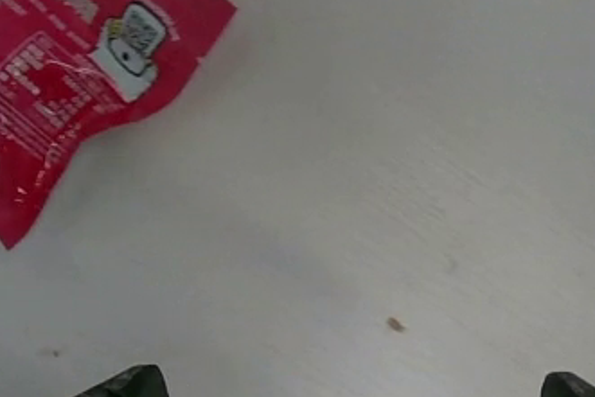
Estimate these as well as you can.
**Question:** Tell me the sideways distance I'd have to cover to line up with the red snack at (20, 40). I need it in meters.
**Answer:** 0.101 meters left

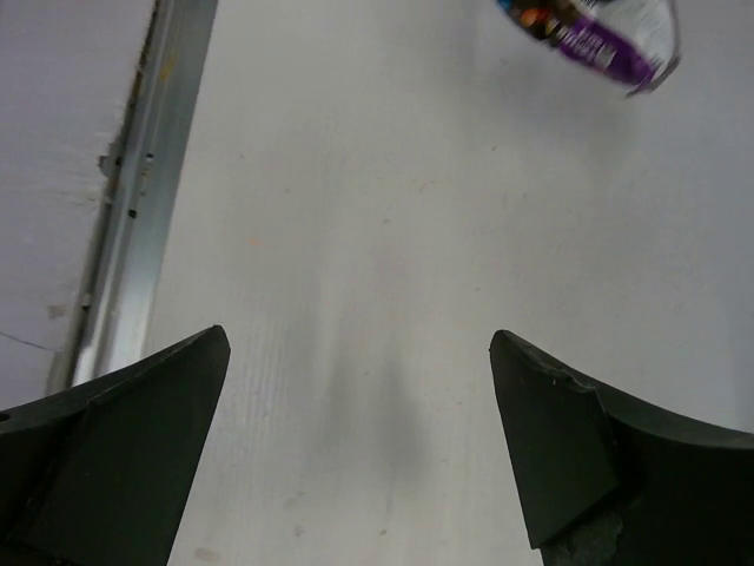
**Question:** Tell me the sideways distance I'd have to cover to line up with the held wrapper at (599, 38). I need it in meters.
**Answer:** 0.117 meters right

